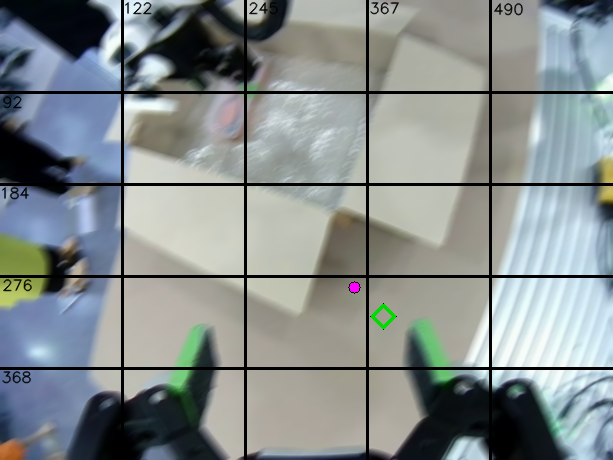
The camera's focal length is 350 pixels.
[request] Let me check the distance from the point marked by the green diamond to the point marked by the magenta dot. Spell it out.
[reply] Five centimetres
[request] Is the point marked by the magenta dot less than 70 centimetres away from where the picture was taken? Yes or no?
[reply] Yes
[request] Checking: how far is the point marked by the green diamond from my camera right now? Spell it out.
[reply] Forty-four centimetres
